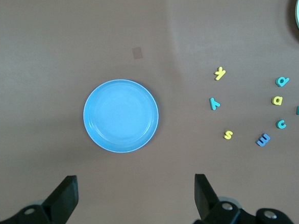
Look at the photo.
How far apart are the jaw tips and the blue plate at pixel x=120, y=115? In inches, please. Roughly is fine.
Answer: 15 in
